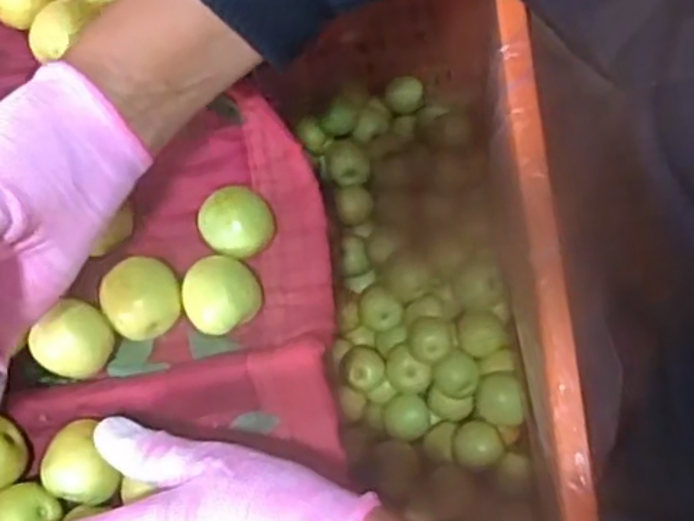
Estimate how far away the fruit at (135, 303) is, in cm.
42.9
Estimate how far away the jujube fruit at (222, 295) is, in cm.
43.1
